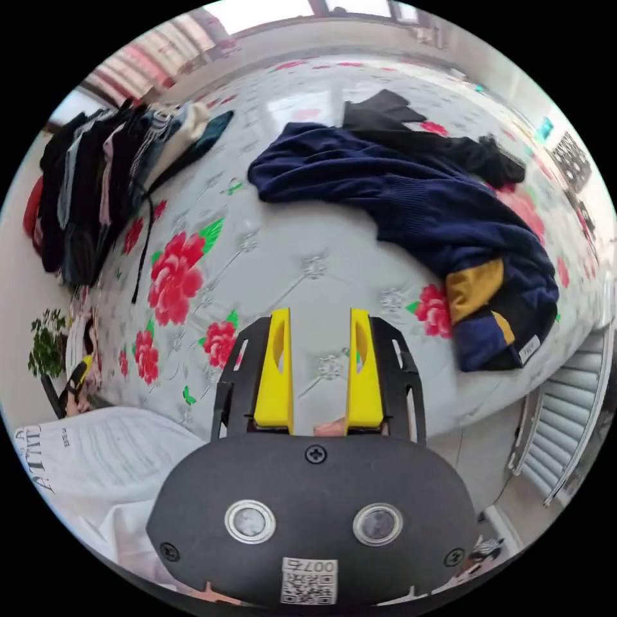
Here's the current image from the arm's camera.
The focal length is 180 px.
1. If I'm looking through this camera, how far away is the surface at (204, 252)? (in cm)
Roughly 34.1 centimetres
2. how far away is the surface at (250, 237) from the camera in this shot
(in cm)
Roughly 31.6 centimetres
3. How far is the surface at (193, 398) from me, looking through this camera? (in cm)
Roughly 31.6 centimetres
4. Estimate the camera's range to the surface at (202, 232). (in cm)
Roughly 35.0 centimetres
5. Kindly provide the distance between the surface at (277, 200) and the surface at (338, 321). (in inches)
Roughly 10.0 inches
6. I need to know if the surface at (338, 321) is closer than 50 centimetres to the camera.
Yes
